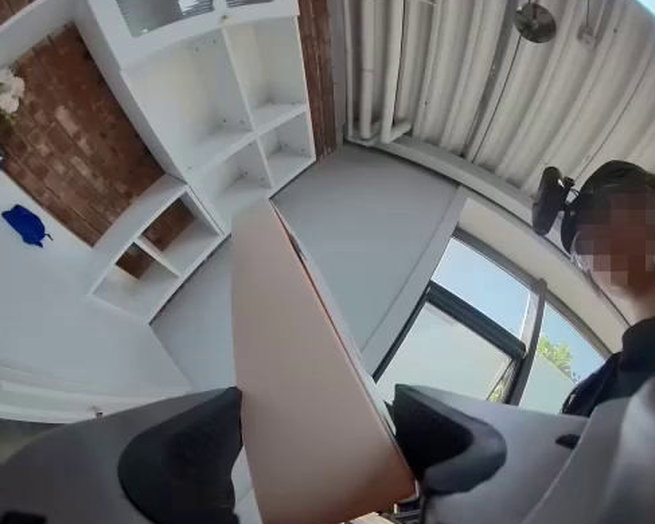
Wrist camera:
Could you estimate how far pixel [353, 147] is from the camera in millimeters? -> 1766
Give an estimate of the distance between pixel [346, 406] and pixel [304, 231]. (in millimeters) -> 1211
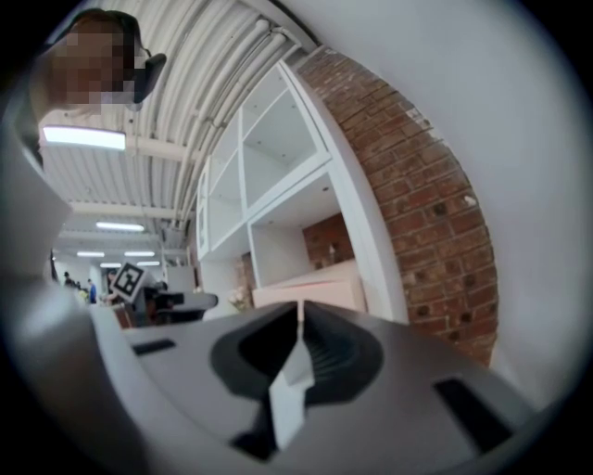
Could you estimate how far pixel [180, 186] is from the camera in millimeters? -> 1648
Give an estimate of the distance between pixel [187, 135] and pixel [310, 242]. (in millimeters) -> 2153
